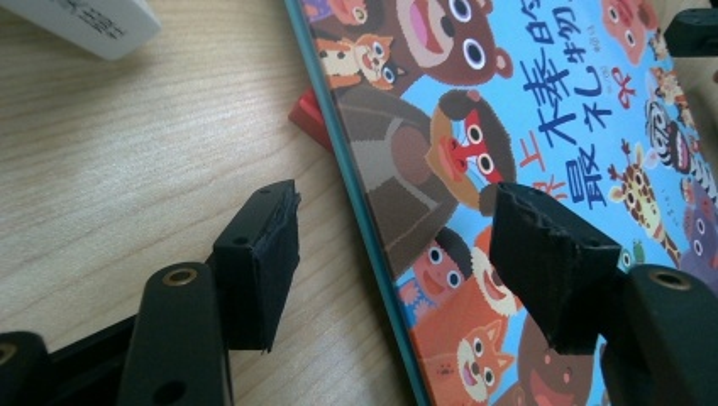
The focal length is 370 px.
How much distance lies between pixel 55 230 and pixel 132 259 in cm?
1.7

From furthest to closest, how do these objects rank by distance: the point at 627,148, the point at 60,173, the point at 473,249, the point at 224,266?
the point at 627,148
the point at 473,249
the point at 60,173
the point at 224,266

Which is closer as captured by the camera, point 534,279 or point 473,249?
point 534,279

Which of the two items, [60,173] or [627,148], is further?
[627,148]

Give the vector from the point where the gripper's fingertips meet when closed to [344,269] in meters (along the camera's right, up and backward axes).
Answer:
(-0.014, -0.014, -0.003)

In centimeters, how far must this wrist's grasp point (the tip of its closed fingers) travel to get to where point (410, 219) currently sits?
1.3

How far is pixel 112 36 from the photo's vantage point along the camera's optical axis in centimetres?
8.2

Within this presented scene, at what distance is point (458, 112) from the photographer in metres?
0.122

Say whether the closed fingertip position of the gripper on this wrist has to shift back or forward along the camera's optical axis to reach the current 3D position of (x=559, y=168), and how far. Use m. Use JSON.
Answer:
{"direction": "forward", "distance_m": 0.039}

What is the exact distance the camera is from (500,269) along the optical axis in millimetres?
97

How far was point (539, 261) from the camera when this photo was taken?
7.8cm

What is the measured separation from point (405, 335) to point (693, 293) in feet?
0.229

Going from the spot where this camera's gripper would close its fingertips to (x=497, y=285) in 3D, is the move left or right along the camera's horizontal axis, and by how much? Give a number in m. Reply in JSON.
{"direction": "right", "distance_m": 0.034}

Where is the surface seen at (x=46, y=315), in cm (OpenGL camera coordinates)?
(-6.8, -2.4, -7.9)

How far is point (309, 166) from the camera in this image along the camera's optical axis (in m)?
0.117

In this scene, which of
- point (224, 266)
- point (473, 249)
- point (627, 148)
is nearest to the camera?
point (224, 266)

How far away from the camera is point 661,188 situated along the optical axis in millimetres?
197

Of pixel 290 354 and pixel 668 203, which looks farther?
pixel 668 203

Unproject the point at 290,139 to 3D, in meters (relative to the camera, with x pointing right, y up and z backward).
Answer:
(-0.022, 0.020, -0.116)

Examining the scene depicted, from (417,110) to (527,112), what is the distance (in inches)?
2.48

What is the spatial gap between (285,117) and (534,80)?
0.358ft

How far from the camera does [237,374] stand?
9.6cm

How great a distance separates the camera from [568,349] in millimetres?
73

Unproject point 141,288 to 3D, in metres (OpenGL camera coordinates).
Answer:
(-0.053, -0.021, -0.089)

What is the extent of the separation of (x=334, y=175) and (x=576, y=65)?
13.9cm

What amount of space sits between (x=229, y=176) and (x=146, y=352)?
63 mm

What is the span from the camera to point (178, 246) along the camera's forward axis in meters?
0.095
